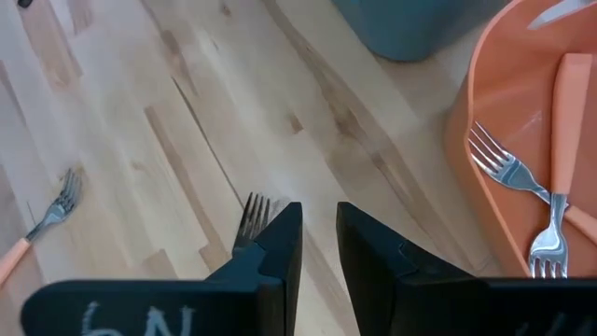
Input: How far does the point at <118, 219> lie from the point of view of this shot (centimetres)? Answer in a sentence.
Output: The point at <118, 219> appears at a camera distance of 30.5 centimetres.
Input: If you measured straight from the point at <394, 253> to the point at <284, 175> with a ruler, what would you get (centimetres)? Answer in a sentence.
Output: The distance separating the point at <394, 253> and the point at <284, 175> is roughly 21.4 centimetres.
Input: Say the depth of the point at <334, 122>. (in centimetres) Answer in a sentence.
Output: The camera sees the point at <334, 122> at a depth of 27.8 centimetres.
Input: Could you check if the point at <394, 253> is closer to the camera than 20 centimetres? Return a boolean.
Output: true
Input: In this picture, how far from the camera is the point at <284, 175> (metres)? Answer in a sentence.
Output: The depth of the point at <284, 175> is 0.280 metres.
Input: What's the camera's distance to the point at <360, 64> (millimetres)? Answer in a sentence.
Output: The range from the camera to the point at <360, 64> is 280 millimetres.
